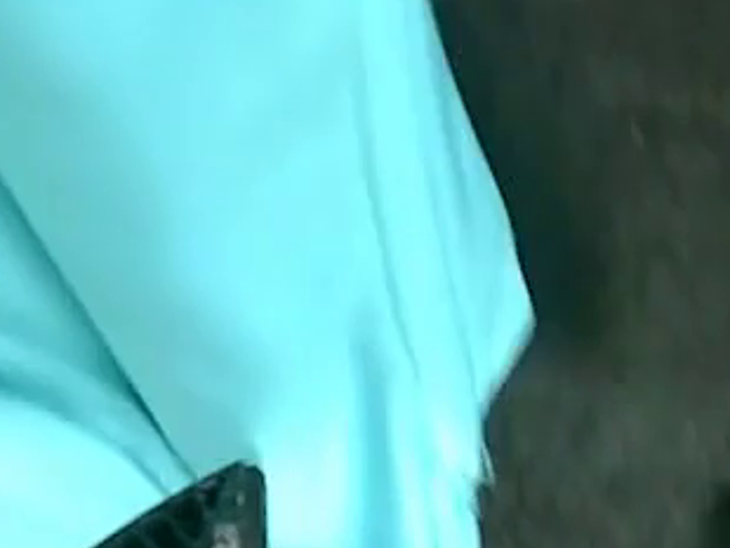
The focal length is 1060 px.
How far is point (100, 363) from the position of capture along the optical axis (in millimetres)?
137

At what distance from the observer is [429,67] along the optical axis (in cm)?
13.0

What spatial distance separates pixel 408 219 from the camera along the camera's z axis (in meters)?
0.132

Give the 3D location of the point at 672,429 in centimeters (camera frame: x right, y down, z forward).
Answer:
(4.4, 2.2, 15.2)

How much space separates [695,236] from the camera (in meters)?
0.146

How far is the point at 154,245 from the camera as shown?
13.3cm

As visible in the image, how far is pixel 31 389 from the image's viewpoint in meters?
0.136

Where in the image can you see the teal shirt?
[31, 135]

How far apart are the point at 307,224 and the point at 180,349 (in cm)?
2.3

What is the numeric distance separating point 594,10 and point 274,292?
0.054 m

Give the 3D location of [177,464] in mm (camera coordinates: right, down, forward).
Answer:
(-25, 25, 138)

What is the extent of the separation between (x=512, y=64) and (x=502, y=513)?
6.3cm

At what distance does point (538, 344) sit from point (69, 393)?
0.064 meters

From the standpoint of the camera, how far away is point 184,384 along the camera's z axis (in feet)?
0.449

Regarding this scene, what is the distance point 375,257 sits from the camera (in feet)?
0.439
